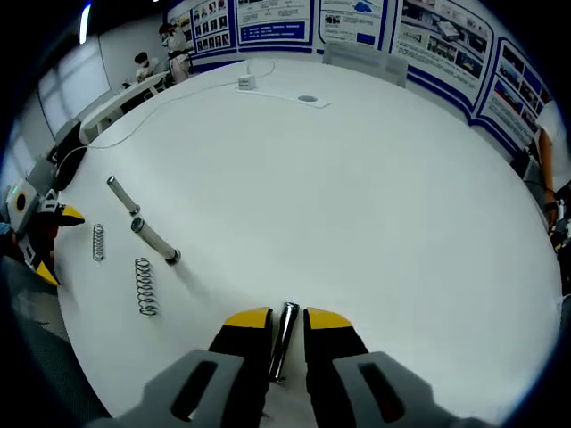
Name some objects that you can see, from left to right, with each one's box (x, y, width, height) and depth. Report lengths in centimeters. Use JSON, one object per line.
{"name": "silver metal cylinder", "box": [131, 218, 50, 47], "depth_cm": 13.7}
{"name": "metal spring", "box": [135, 258, 23, 59], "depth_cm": 11.8}
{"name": "white plastic strip", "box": [236, 86, 95, 23], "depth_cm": 34.0}
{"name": "white power adapter", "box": [238, 74, 18, 16], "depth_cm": 35.1}
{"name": "silver metal cylinder", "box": [269, 302, 31, 81], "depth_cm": 11.5}

